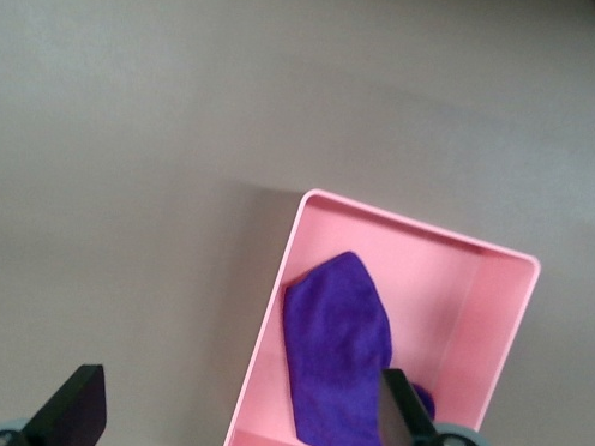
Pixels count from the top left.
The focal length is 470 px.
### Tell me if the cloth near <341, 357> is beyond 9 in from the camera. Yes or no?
yes

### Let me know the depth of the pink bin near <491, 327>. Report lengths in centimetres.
about 50.7 cm

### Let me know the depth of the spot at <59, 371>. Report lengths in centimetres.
about 54.7 cm

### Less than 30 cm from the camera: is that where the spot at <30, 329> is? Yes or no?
no

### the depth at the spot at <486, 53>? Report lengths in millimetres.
about 524 mm

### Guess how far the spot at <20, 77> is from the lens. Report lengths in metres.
about 0.496 m

